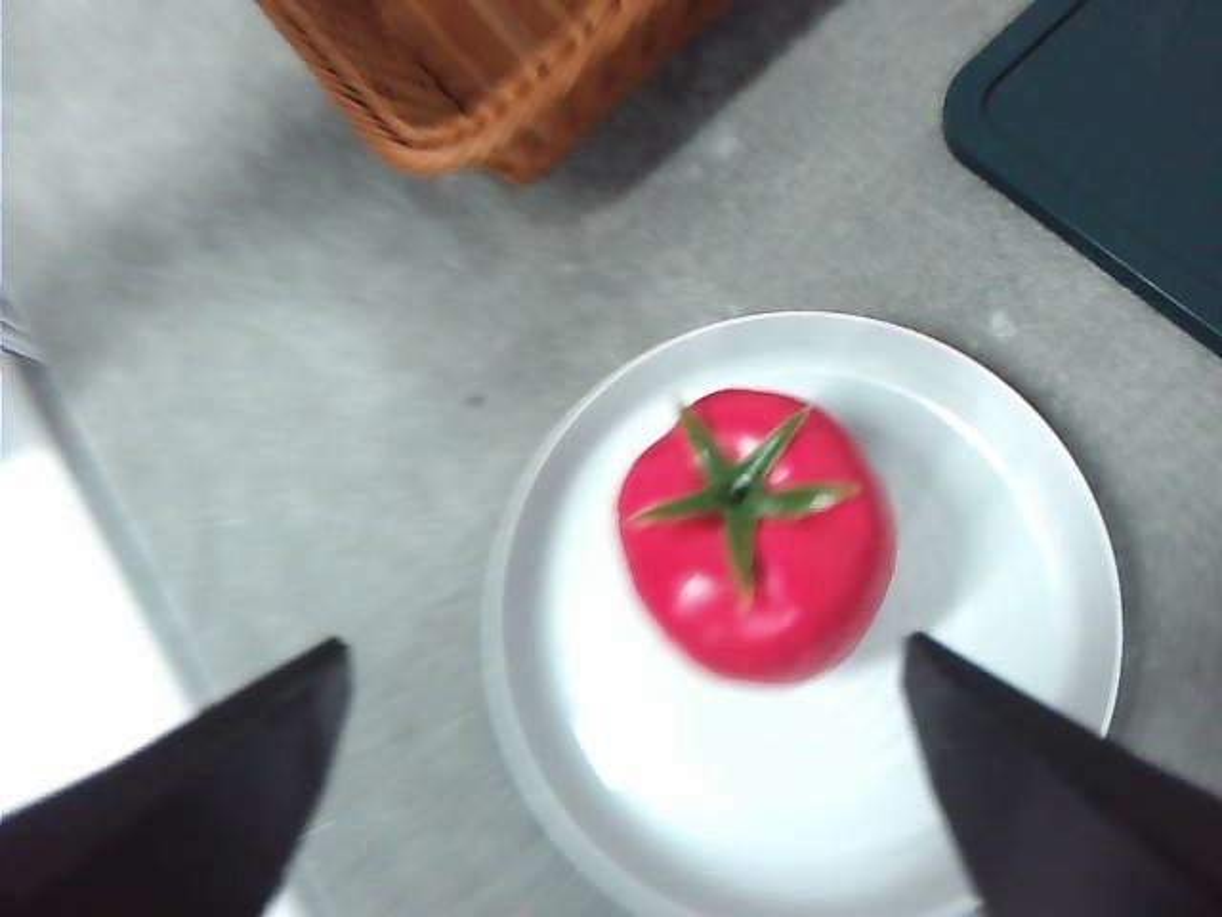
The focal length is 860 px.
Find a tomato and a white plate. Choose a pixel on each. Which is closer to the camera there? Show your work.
Tomato: pixel (757, 533), depth ≈ 22.4 cm
White plate: pixel (707, 793), depth ≈ 26.3 cm
Depths: 22.4 < 26.3
Closer to the camera: tomato
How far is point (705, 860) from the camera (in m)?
0.256
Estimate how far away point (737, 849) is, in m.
0.255
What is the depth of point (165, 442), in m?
0.380
